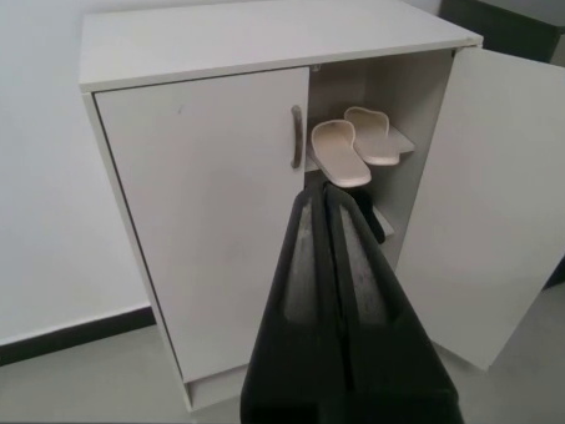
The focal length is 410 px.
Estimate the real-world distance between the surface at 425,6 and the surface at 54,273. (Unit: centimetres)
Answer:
89.8cm.
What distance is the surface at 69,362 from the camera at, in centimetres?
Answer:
95.4cm.
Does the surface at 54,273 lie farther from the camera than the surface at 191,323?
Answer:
Yes.
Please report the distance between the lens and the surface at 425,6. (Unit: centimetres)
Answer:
75.3cm.
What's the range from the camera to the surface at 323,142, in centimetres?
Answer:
65.1cm.
